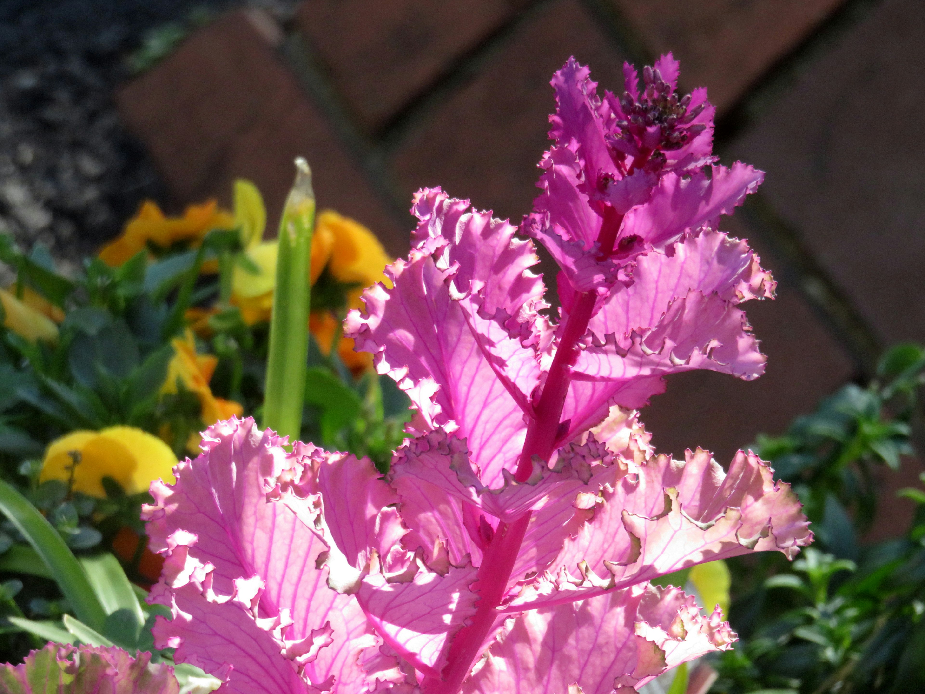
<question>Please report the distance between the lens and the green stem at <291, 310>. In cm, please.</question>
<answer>Depth: 46.7cm.</answer>
